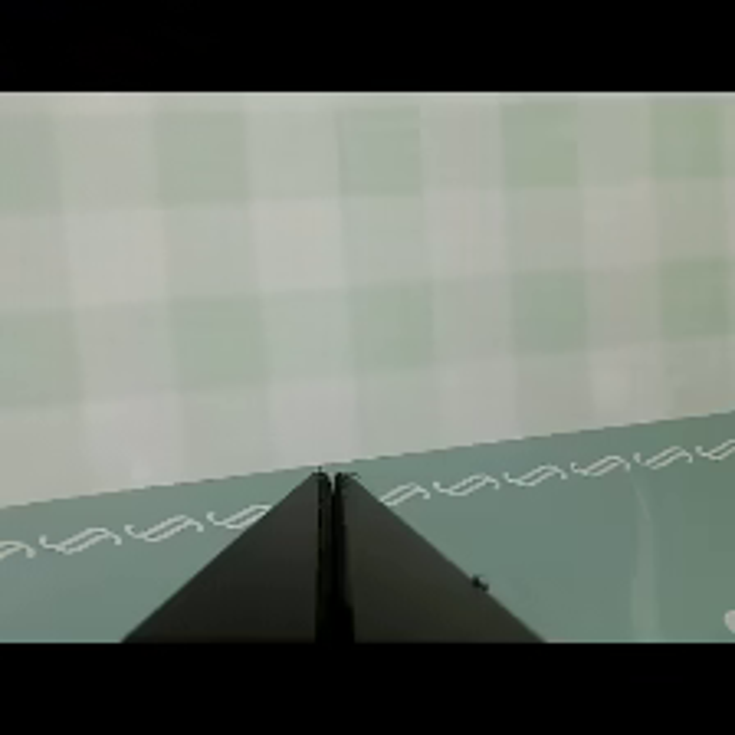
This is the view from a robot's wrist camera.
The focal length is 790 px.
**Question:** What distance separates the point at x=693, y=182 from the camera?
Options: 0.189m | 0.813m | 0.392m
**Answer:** 0.392m

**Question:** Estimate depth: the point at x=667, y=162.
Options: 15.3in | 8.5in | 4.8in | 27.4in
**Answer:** 15.3in

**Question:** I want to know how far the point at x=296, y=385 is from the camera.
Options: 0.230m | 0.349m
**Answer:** 0.349m

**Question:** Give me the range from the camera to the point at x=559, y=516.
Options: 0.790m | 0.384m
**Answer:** 0.384m

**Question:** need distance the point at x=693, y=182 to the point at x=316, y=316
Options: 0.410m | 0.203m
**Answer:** 0.203m

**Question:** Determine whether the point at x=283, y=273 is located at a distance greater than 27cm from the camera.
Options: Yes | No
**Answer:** Yes

